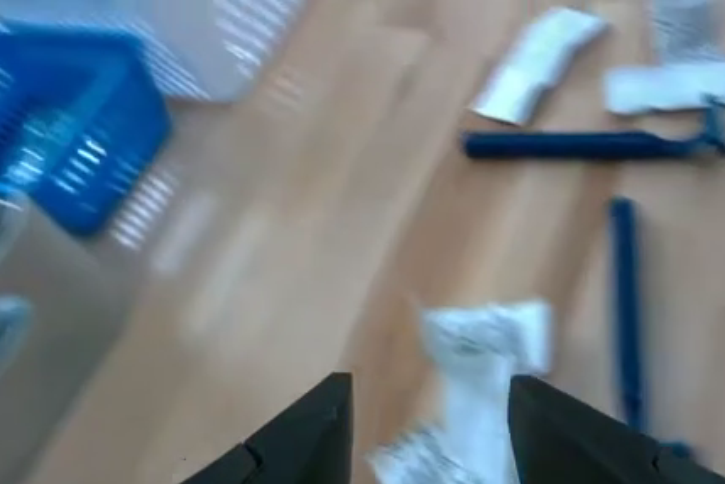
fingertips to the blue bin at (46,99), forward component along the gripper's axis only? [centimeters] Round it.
It's 32 centimeters.
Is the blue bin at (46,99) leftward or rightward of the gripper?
Left, I think.
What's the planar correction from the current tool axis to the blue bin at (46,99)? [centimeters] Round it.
Move the gripper 25 centimeters to the left and 6 centimeters up.
